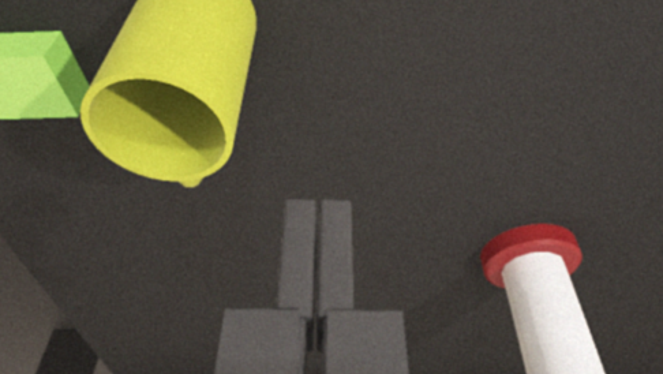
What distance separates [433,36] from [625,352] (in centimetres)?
61.1

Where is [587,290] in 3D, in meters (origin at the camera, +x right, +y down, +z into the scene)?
(0.285, 0.115, 0.526)

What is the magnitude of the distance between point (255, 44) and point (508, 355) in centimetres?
58.4

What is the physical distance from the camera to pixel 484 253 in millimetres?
457

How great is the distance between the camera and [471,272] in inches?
19.57

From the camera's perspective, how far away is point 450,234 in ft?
1.456

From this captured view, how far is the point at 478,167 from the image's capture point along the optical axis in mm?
374

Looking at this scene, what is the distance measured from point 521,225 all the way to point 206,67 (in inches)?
13.24

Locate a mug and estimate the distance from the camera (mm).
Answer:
[183,49], 202 mm

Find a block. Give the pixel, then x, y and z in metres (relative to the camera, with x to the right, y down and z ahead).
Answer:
(4, 75), at (-0.191, -0.065, 0.276)

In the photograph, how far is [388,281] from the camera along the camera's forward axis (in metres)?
0.512

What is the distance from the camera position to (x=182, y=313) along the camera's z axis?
1.868ft

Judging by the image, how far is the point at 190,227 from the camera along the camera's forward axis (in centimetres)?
43.6

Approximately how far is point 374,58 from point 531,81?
0.107 meters

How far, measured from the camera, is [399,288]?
1.718 feet

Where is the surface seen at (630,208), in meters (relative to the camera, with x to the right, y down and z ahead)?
(0.263, 0.018, 0.414)
